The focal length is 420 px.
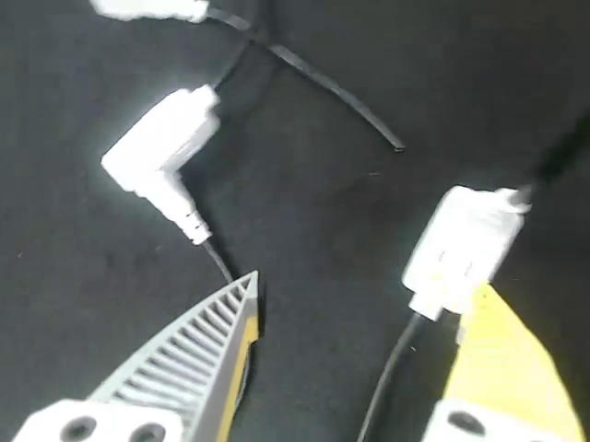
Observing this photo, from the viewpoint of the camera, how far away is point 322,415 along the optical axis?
0.19 meters

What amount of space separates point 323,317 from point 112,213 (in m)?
0.11

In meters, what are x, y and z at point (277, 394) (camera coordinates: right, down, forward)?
(-0.004, 0.082, 0.193)

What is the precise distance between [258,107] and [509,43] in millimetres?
117

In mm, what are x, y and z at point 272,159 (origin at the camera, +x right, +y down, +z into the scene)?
(-6, -27, 199)

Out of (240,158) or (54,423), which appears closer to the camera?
(54,423)

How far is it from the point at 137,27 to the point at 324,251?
14.5 centimetres

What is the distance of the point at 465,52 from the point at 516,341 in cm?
14.4

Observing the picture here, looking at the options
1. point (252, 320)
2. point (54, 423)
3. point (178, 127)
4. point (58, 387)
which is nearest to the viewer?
point (54, 423)

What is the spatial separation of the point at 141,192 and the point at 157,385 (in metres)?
0.12

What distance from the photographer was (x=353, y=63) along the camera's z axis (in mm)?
197

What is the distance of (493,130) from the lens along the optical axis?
0.19 meters

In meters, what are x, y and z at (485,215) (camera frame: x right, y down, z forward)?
(0.080, 0.000, 0.167)

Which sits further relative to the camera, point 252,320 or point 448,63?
point 448,63

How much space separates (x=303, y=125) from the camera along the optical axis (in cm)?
19.8

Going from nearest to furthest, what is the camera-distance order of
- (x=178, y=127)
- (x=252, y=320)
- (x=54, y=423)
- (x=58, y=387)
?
1. (x=54, y=423)
2. (x=252, y=320)
3. (x=178, y=127)
4. (x=58, y=387)

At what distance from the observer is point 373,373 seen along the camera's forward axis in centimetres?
18.9

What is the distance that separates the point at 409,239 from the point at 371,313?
3.7 cm

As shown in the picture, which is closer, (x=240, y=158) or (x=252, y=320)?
(x=252, y=320)

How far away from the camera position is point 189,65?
20.6 cm

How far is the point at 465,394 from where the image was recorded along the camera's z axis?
0.265ft

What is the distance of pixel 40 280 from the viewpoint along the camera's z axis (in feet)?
0.69

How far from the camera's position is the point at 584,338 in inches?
7.03
